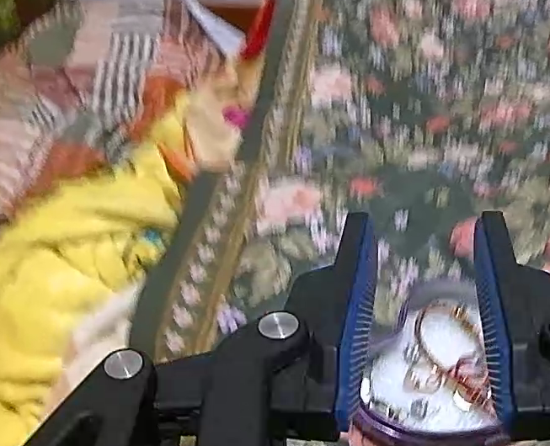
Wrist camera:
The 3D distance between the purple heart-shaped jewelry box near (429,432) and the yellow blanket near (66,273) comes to 30 cm.
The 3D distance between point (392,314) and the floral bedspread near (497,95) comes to 36 cm.
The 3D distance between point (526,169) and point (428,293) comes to 16 cm.
